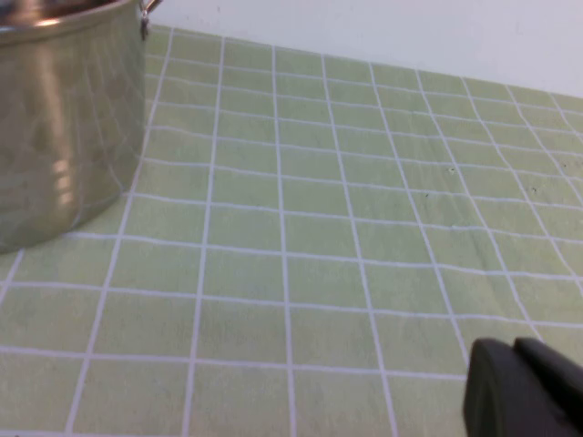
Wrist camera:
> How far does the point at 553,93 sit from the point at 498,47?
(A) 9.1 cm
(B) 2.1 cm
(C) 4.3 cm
A
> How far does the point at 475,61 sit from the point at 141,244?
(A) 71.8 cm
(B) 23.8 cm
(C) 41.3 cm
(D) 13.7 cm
C
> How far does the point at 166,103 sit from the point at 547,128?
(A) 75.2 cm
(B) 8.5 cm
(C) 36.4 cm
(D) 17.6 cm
C
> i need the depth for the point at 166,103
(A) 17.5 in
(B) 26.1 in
A
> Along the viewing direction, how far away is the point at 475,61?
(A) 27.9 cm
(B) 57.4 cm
B
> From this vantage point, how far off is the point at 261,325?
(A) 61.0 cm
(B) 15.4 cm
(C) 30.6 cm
C
